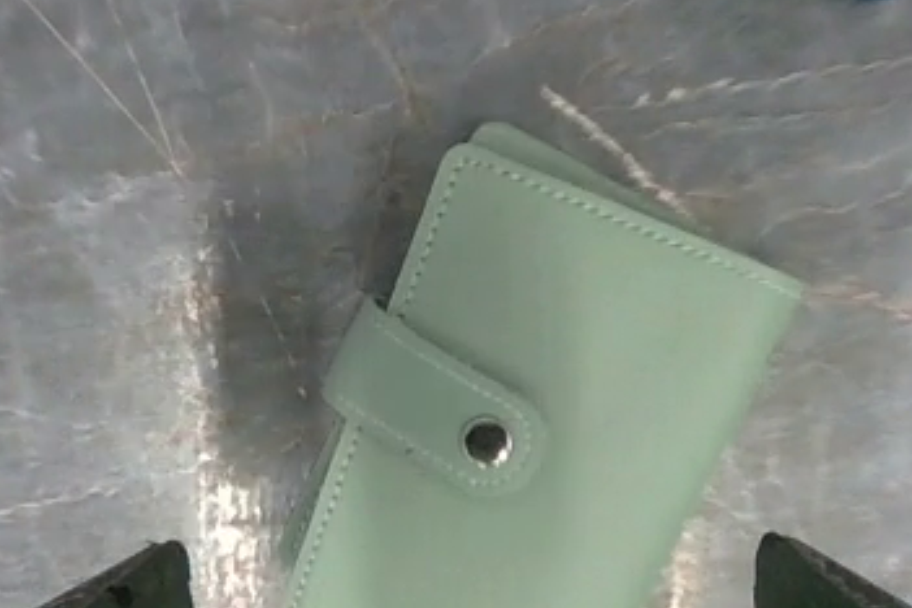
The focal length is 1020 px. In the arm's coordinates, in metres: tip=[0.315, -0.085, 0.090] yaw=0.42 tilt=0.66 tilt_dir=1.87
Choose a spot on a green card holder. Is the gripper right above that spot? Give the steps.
Green card holder: pixel (539, 404)
Going straight down, the gripper lands at: (447, 474)
Offset right in the image ~ 0.019 m
Offset up in the image ~ 0.012 m
Image right, in the arm's axes = (cos(yaw), sin(yaw)) = (cos(0.42), sin(0.42)) = (0.913, 0.408)
Image up, in the arm's axes = (-sin(yaw), cos(yaw)) = (-0.408, 0.913)
Move = offset right * image right + offset up * image up = 0.019 * (0.913, 0.408) + 0.012 * (-0.408, 0.913) = (0.012, 0.019) m
Goal = tip + move = (0.315, -0.085) + (0.012, 0.019) = (0.327, -0.066) m
Distance to move = sqrt(0.012**2 + 0.019**2) = 0.022 m
Lined up (within 0.02 m)? 0.022 >= 0.02, so no
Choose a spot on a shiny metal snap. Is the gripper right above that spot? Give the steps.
Shiny metal snap: pixel (487, 443)
Going straight down, the gripper lands at: (447, 474)
Offset right in the image ~ 0.008 m
Offset up in the image ~ 0.006 m
Image right, in the arm's axes = (cos(yaw), sin(yaw)) = (cos(0.42), sin(0.42)) = (0.913, 0.408)
Image up, in the arm's axes = (-sin(yaw), cos(yaw)) = (-0.408, 0.913)
Move = offset right * image right + offset up * image up = 0.008 * (0.913, 0.408) + 0.006 * (-0.408, 0.913) = (0.005, 0.009) m
Goal = tip + move = (0.315, -0.085) + (0.005, 0.009) = (0.320, -0.076) m
Distance to move = sqrt(0.005**2 + 0.009**2) = 0.010 m
Lined up (within 0.02 m)? 0.010 < 0.02, so yes
